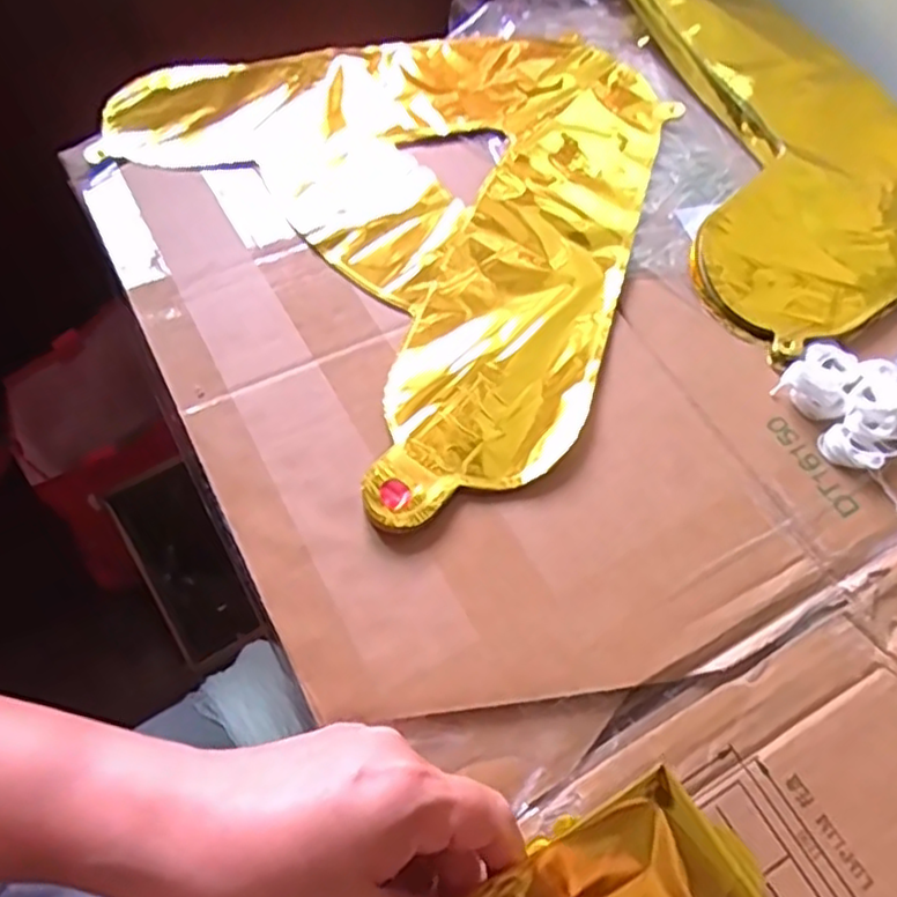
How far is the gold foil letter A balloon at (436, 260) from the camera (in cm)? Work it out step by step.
Edges: (102, 112), (682, 112)
Actual size ≈ 37.9 cm
Apparent size = 682 - 102 = 580 px
Focal length ≈ 770 px
Distance from the camera = focal length * actual size / apparent size = 770 * 37.9 / 580 = 50.3 cm
